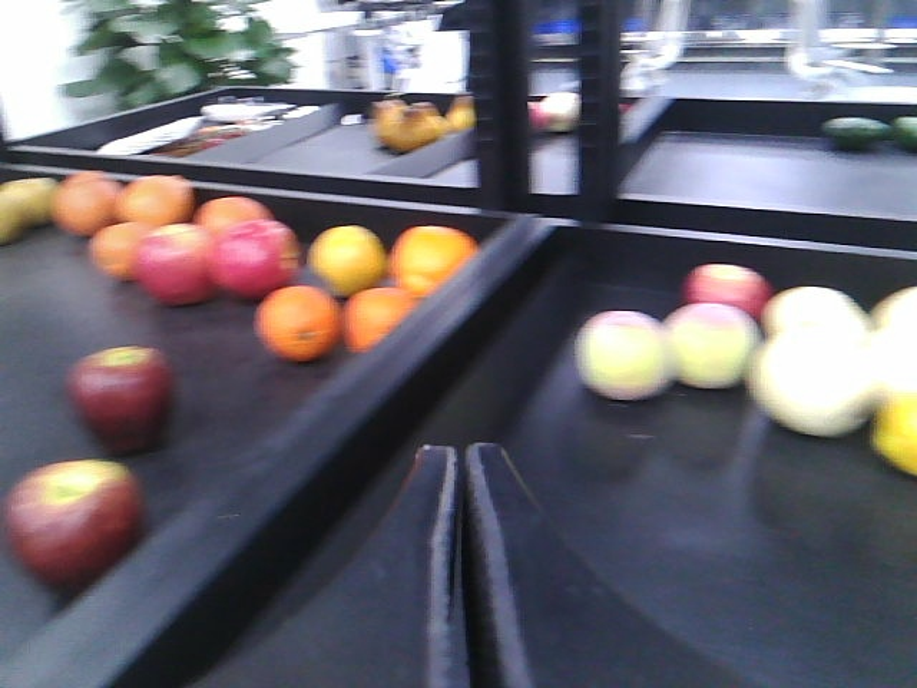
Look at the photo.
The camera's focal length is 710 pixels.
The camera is 35.7 cm above the shelf.
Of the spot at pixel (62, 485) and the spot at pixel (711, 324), the spot at pixel (711, 324) is lower.
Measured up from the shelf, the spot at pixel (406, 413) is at 4.4 cm.
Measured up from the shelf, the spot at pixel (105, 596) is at 7.4 cm.
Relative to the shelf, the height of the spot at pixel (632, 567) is 0.0 cm.
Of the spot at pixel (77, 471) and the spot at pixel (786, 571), the spot at pixel (77, 471) is higher.
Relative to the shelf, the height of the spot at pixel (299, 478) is 7.4 cm.
